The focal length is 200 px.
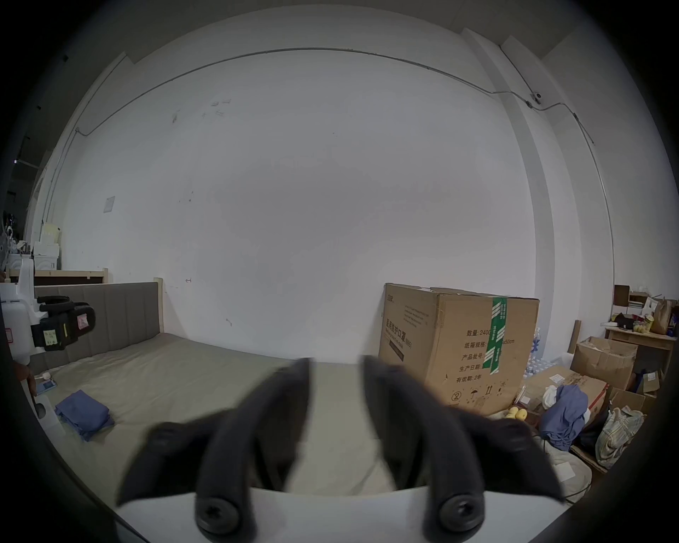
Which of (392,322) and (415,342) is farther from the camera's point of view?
(392,322)

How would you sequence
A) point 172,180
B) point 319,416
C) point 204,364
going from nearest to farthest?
point 319,416, point 204,364, point 172,180

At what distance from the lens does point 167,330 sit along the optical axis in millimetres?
1070

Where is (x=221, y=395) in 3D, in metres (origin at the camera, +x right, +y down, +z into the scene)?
(-0.467, 0.490, 0.610)

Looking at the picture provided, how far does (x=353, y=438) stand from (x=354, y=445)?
0.118 feet

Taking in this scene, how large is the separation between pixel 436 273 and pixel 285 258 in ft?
3.04

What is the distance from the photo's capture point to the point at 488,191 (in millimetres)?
1187

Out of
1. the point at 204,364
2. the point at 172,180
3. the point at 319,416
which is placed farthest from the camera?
the point at 172,180

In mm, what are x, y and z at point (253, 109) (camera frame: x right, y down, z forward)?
(-667, -1256, 1116)

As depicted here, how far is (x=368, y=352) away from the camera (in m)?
1.15

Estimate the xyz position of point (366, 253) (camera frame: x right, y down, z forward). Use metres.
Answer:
(0.153, -0.109, 1.152)

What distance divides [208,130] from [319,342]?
178.1 cm

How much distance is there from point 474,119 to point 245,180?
6.468 feet

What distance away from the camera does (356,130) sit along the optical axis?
1147 millimetres

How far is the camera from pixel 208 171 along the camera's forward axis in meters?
1.10

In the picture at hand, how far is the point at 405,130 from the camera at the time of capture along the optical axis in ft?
3.80

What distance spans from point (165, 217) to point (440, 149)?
2.08 m

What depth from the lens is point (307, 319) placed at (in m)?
1.13

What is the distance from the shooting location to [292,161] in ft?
3.71

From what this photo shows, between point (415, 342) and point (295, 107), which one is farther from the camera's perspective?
point (295, 107)

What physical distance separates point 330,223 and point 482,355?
0.99 m

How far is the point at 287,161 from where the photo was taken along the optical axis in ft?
3.71
